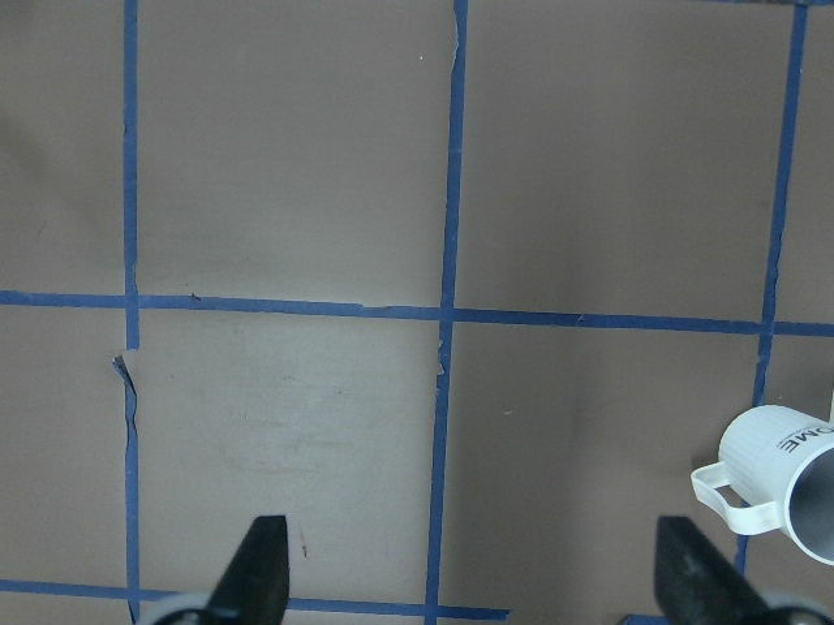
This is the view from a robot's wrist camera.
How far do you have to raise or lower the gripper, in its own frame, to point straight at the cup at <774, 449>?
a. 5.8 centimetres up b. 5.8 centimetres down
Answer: b
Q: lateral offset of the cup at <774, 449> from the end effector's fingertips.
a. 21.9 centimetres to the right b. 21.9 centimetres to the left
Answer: a
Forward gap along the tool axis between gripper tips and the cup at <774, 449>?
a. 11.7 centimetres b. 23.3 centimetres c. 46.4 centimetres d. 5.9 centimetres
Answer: b
